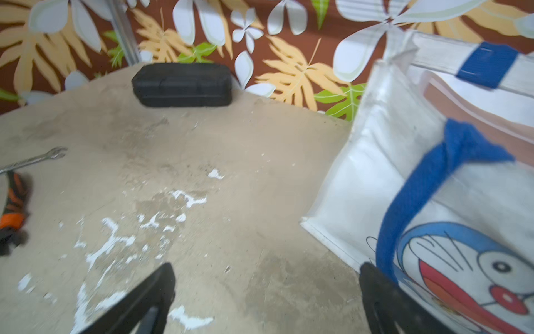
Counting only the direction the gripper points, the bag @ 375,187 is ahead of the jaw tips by 9.3 centimetres.
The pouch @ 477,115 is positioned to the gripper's right.
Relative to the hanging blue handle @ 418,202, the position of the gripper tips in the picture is lower.
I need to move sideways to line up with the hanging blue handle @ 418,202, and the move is 10.2 centimetres right.
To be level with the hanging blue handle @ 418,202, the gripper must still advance 4.0 centimetres.
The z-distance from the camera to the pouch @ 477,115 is 21.7 centimetres.
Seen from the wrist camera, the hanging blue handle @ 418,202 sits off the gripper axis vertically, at 1.2 centimetres up.
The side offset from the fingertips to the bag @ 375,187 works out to 10.6 centimetres right.
